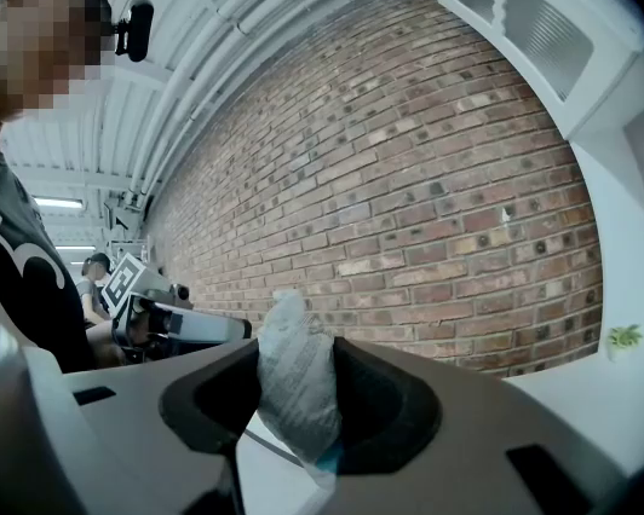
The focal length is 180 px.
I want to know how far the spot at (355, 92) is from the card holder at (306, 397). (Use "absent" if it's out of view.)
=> absent
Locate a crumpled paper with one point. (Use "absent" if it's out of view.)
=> (295, 382)
